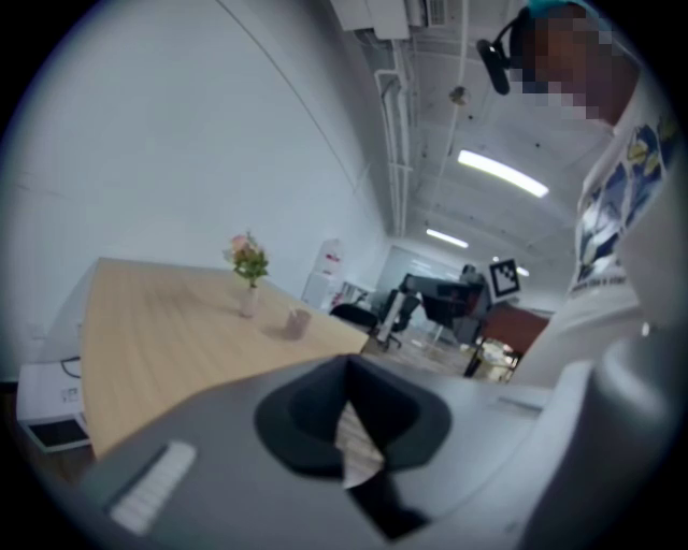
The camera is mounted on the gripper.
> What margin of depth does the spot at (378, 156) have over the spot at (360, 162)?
1.4 ft
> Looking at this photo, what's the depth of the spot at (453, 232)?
15.3 ft
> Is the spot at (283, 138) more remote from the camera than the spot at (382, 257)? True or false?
False
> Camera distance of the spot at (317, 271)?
6.6 ft
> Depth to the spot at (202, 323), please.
1.3 ft
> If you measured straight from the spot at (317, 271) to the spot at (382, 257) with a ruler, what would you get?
11.9 ft
